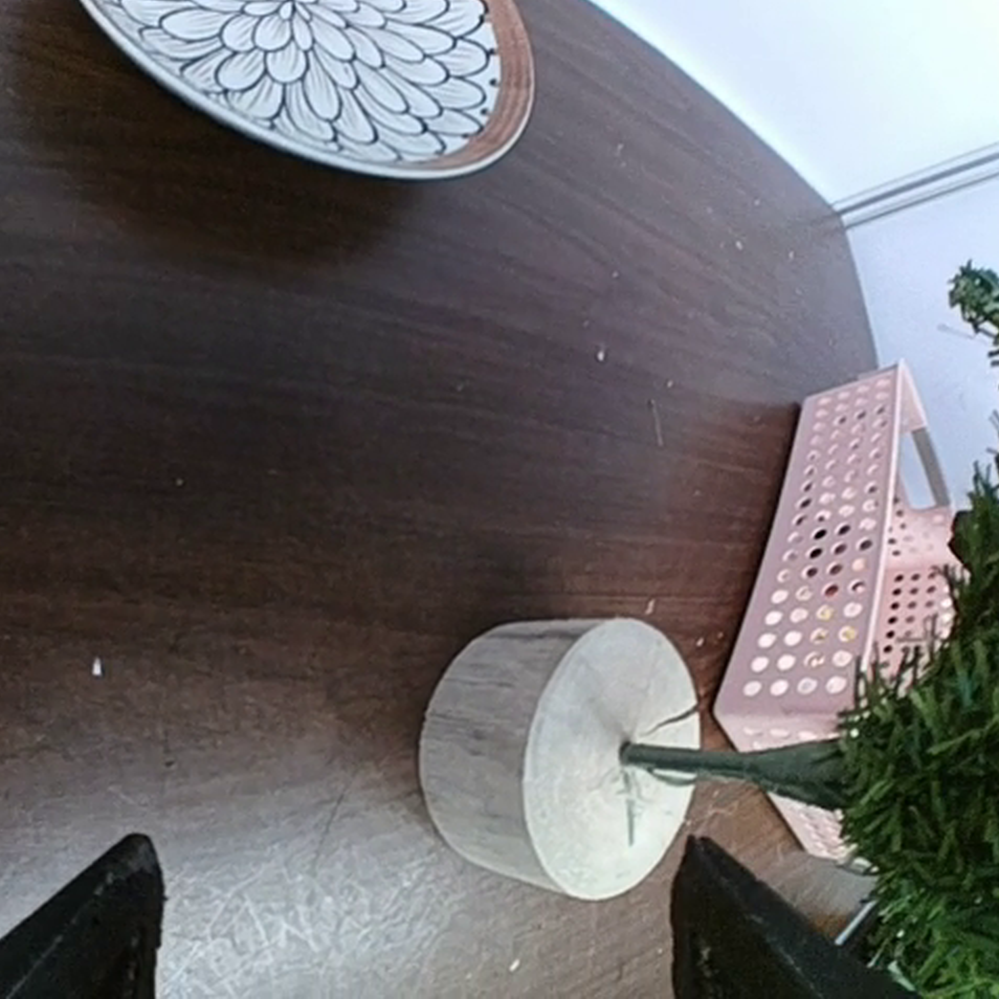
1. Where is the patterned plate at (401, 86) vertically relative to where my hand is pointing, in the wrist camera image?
14.4 centimetres up.
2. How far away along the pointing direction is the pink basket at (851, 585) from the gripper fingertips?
Roughly 20.9 centimetres.
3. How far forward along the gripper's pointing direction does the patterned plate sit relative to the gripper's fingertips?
Roughly 24.0 centimetres.
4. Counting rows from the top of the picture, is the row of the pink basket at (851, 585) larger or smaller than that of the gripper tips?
Smaller.
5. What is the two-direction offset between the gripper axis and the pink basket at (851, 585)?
22.0 centimetres right and 7.3 centimetres down.
